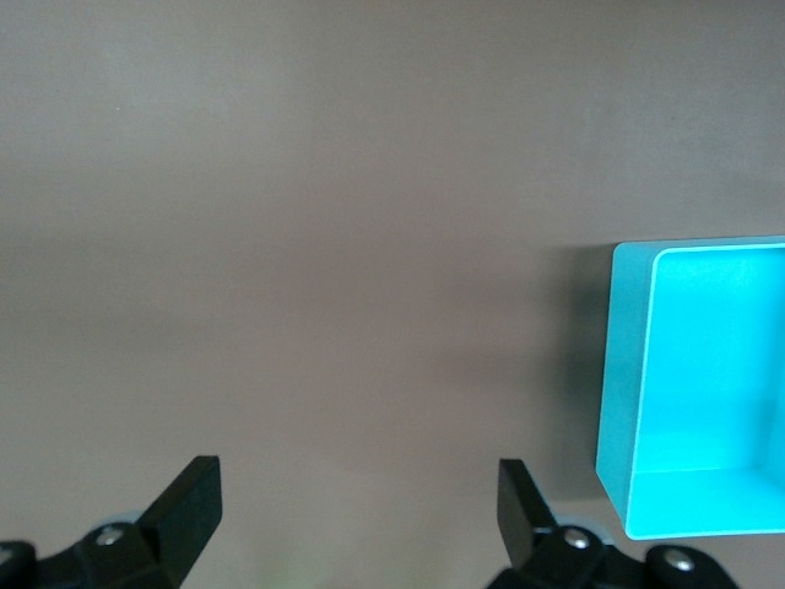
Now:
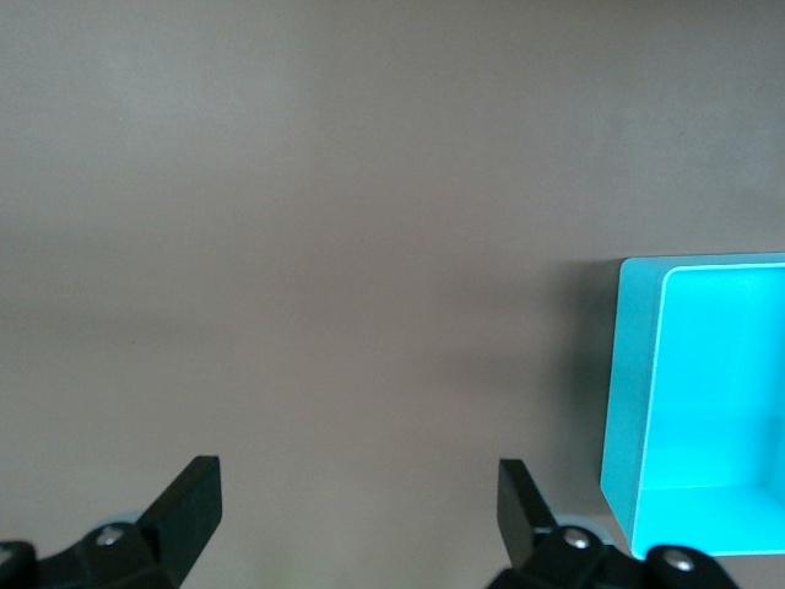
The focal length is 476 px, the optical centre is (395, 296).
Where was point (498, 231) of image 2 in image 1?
[491, 217]
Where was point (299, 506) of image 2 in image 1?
[299, 491]
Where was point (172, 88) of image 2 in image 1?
[168, 79]
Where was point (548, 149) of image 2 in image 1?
[540, 135]
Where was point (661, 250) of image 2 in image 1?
[654, 235]
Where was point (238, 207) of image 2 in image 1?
[234, 196]
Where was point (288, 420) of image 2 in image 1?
[287, 406]
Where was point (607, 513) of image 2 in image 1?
[603, 497]
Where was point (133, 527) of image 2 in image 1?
on the gripper
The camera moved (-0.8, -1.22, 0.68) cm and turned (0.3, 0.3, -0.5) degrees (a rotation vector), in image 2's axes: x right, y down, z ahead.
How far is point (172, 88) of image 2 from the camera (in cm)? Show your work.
In image 1: (168, 79)
Lens distortion: small
Corrected for the turn = (168, 79) rotated by (-0.3, -0.3, 0.5) degrees = (167, 79)
Disparity in y = 79 - 88 = -9 px, too small to triangulate
Depth by eye: about 47.1 cm
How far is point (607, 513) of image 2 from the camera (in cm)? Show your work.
In image 1: (603, 497)
Lens distortion: small
Corrected for the turn = (603, 497) rotated by (-0.3, -0.3, 0.5) degrees = (599, 501)
Disparity in y = 501 - 513 = -12 px
Pixels from centre = 501 - 296 = 205 px
Depth = (focal length * move down - pixels from centre * move ahead) / disparity = (476 * (-1.22) - 205 * 0.68) / (-12) = (-580.72 - 139.4) / (-12) = -720.12 / (-12) = 60.0 cm
